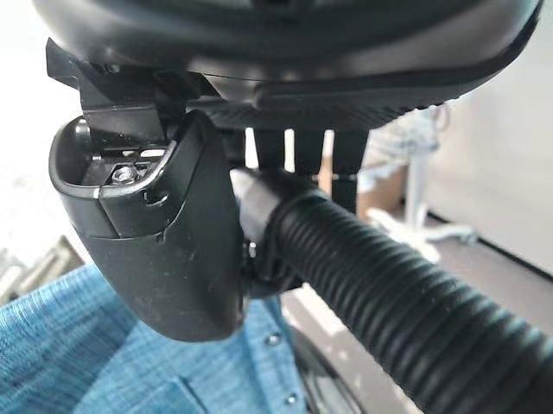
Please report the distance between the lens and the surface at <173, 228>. ~6.5 cm
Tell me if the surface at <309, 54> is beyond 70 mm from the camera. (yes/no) no
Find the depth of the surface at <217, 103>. ~8.4 cm
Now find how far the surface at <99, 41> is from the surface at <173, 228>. ~4.0 cm
